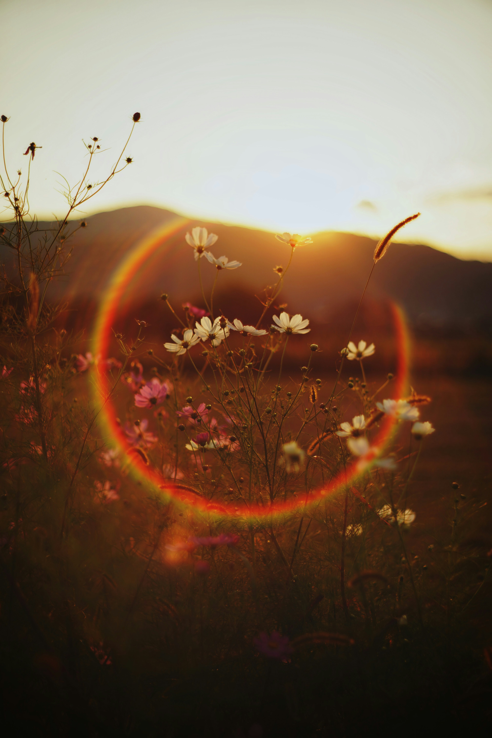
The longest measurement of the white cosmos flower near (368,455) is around 6 cm.
